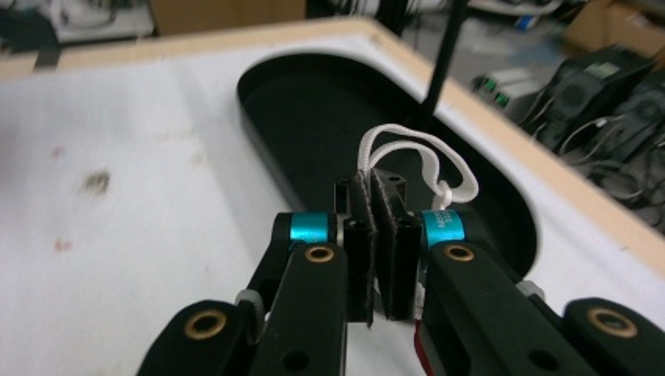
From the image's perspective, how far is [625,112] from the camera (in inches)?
50.11

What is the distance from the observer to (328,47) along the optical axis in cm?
44.6

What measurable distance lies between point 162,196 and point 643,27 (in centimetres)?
248.5

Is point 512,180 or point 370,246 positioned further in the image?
point 512,180

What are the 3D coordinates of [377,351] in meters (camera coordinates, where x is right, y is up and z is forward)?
(0.025, -0.092, 0.190)

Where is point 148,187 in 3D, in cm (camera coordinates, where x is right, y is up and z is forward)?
(-13.9, 0.0, 25.6)

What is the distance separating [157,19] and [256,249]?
1.715m

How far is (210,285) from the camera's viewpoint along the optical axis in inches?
8.17

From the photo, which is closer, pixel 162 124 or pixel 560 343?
pixel 560 343

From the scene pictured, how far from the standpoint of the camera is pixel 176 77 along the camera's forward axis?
0.363 m

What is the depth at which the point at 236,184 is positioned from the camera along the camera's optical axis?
26.6 cm

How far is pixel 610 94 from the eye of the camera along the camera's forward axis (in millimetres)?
1209

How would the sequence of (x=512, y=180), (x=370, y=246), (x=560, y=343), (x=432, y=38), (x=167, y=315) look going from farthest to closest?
(x=432, y=38)
(x=512, y=180)
(x=167, y=315)
(x=370, y=246)
(x=560, y=343)

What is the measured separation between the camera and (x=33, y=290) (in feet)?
0.640

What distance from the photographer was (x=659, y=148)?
146.8 centimetres

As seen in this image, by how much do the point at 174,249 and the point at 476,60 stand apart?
7.139 feet

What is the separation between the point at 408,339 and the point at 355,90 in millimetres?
264

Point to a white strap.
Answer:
(414, 143)
